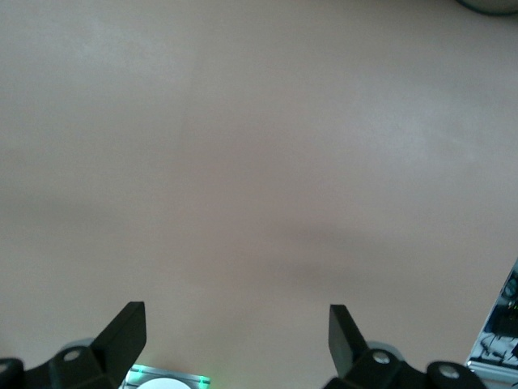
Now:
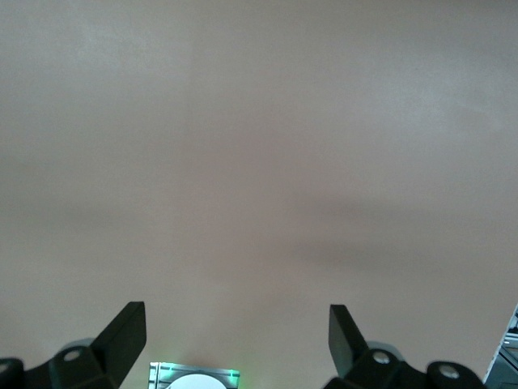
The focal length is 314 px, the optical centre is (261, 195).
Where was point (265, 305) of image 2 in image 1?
[242, 311]
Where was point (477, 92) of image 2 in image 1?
[456, 125]
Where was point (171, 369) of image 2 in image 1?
[140, 372]
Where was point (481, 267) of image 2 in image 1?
[451, 289]
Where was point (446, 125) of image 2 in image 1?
[426, 152]
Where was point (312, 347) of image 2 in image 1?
[284, 358]
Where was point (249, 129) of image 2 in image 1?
[243, 137]
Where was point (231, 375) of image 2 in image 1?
[201, 382]
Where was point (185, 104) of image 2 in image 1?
[184, 108]
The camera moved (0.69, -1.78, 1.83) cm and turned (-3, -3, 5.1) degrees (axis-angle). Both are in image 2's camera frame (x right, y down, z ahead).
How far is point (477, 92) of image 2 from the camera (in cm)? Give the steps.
Match in image 1: (456, 125)
Lens distortion: small
Corrected for the turn = (456, 125) rotated by (3, 3, -5.1) degrees = (475, 86)
Parallax in y = 86 - 92 = -6 px, too small to triangulate
Estimated depth ≈ 56.0 cm
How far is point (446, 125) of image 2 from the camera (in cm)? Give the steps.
Match in image 1: (426, 152)
Lens distortion: small
Corrected for the turn = (426, 152) rotated by (3, 3, -5.1) degrees = (444, 118)
Parallax in y = 118 - 125 = -7 px, too small to triangulate
Estimated depth ≈ 57.4 cm
